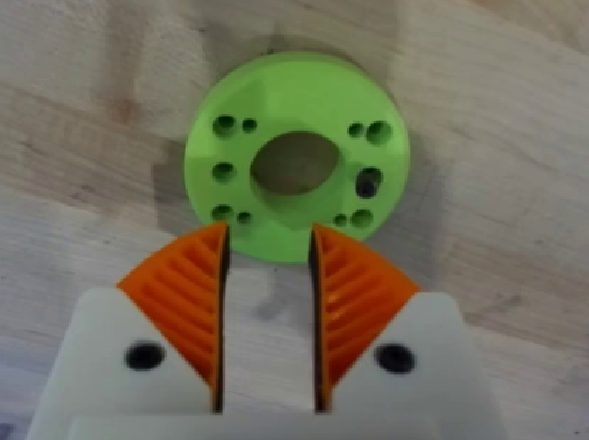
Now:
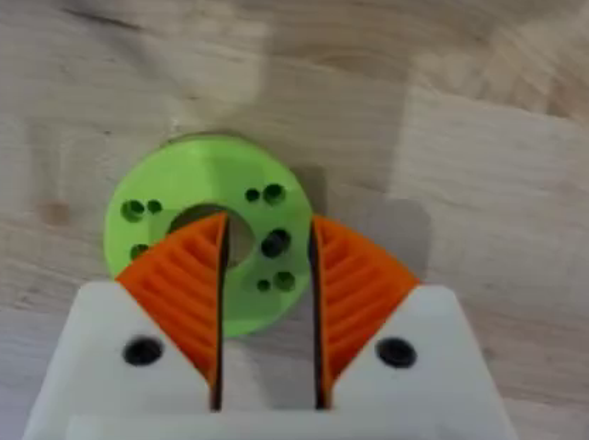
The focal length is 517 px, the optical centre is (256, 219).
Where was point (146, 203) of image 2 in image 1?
[240, 121]
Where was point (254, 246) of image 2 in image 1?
[347, 180]
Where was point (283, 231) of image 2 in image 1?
[378, 171]
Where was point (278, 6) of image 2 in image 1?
out of view
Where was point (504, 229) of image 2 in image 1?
[573, 193]
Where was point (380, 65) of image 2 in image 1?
[516, 6]
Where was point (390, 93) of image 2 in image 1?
[516, 39]
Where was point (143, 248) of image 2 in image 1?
[226, 170]
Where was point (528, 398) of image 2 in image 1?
[536, 341]
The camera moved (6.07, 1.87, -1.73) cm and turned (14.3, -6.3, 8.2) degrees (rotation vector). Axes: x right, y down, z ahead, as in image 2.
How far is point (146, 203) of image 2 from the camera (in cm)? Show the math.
In image 1: (240, 121)
Lens distortion: small
Without the rotation = (240, 121) rotated by (-14.3, 6.3, -8.2) degrees = (292, 250)
Disparity in x = 292 − 146 = 146 px
Pixels from centre = 292 − 256 = 36 px
Depth = (focal length × move right − pixels from centre × move ahead) / disparity = (517 × 6.07 − 36 × (-1.73)) / 146 = (3138.19 − (-62.28)) / 146 = 3200.47 / 146 = 21.9 cm
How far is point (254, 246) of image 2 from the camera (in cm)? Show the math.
In image 1: (347, 180)
Lens distortion: small
Without the rotation = (347, 180) rotated by (-14.3, 6.3, -8.2) degrees = (411, 293)
Disparity in x = 411 − 254 = 157 px
Pixels from centre = 411 − 256 = 155 px
Depth = (focal length × move right − pixels from centre × move ahead) / disparity = (517 × 6.07 − 155 × (-1.73)) / 157 = (3138.19 − (-268.15)) / 157 = 3406.34 / 157 = 21.7 cm
